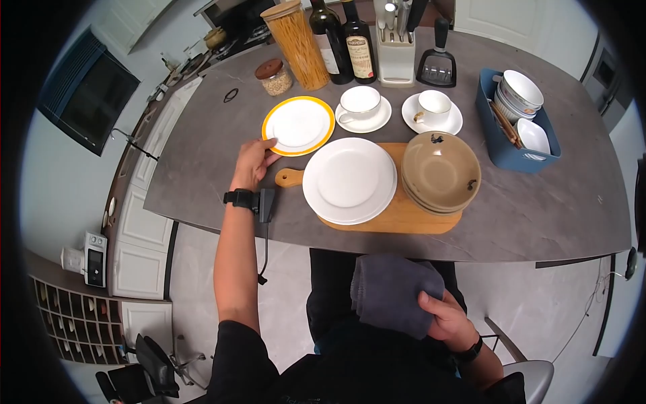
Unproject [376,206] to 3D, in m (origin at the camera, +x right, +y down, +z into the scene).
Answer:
(0.070, 0.002, 0.360)

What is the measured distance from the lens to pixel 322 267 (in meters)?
0.609

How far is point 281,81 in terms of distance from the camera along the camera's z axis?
52.3cm

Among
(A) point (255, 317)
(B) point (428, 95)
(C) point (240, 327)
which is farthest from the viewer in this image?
(B) point (428, 95)

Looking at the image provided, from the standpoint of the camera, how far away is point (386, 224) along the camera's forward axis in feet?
1.187

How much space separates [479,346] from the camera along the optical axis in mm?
247

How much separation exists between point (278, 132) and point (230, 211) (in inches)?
9.41

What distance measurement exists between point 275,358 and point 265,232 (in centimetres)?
133.4

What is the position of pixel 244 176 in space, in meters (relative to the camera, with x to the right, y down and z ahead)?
(-0.177, -0.055, 0.369)

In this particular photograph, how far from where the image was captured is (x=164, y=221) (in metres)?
1.495

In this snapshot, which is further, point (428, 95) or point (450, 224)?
point (428, 95)

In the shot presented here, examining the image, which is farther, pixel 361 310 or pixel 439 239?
pixel 439 239

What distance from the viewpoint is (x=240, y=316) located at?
0.960 feet

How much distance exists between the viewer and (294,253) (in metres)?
1.257

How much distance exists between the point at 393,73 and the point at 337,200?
14.90 inches

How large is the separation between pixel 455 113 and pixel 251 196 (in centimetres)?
48.4

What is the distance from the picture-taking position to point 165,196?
0.581 metres

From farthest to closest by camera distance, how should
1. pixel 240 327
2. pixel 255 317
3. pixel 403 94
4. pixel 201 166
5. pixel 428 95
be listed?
pixel 201 166, pixel 403 94, pixel 428 95, pixel 255 317, pixel 240 327

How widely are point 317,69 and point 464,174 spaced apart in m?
0.465

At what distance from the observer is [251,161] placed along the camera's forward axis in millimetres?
386

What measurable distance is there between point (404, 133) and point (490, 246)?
30.6 cm

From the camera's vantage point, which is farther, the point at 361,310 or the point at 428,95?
the point at 428,95

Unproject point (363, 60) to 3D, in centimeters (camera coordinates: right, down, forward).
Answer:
(6.7, -35.9, 42.4)
